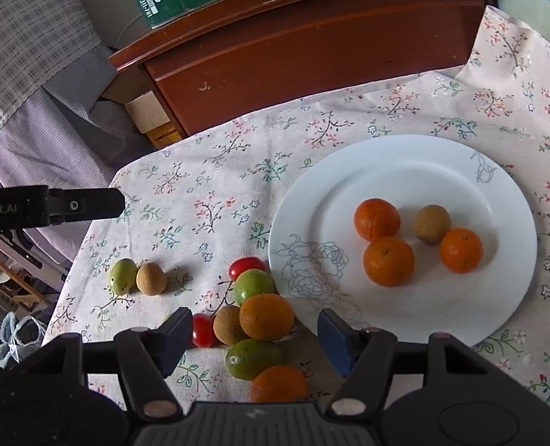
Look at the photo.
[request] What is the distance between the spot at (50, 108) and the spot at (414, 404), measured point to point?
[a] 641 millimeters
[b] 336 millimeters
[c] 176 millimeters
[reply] a
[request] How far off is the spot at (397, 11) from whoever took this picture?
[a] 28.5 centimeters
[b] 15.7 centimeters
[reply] a
